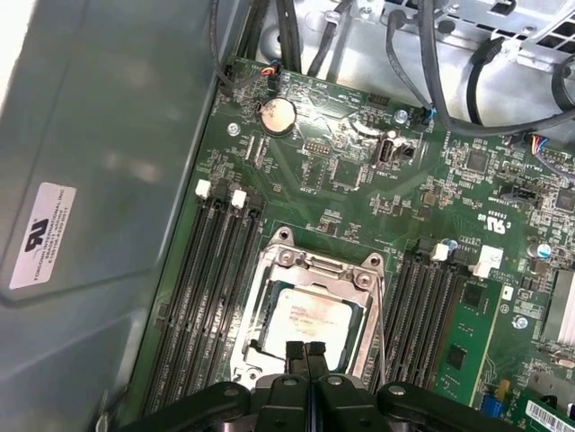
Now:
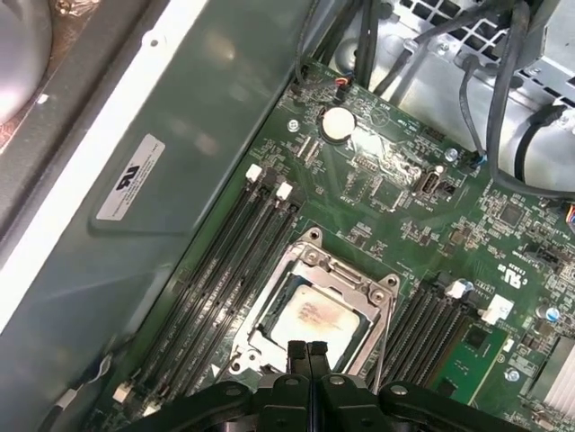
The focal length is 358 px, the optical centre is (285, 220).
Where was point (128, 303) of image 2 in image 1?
[107, 357]
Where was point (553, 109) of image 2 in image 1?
[492, 43]
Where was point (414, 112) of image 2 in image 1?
[354, 83]
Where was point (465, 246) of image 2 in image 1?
[440, 204]
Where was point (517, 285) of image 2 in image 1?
[502, 230]
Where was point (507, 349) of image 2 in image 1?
[508, 298]
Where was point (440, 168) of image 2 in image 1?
[392, 133]
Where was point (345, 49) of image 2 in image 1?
[268, 37]
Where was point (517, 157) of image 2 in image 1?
[468, 102]
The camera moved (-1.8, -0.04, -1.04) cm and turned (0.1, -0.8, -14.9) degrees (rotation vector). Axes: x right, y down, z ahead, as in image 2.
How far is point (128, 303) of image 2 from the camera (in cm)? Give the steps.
In image 1: (107, 357)
Lens distortion: small
With the camera's turn undone = (107, 357) rotated by (-0.1, 0.8, 14.9) degrees = (84, 307)
Disparity in x = 84 - 128 = -44 px
Pixels from centre = 84 - 285 = -201 px
Depth = (focal length * move right - pixels from centre * move ahead) / disparity = (358 * (-1.8) - (-201) * (-1.04)) / (-44) = (-644.4 - 209.04) / (-44) = -853.44 / (-44) = 19.4 cm
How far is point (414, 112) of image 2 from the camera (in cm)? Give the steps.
In image 1: (354, 83)
Lens distortion: small
With the camera's turn undone = (354, 83) rotated by (-0.1, 0.8, 14.9) degrees = (392, 106)
Disparity in x = 392 - 414 = -22 px
Pixels from centre = 392 - 285 = 107 px
Depth = (focal length * move right - pixels from centre * move ahead) / disparity = (358 * (-1.8) - 107 * (-1.04)) / (-22) = (-644.4 - (-111.28)) / (-22) = -533.12 / (-22) = 24.2 cm
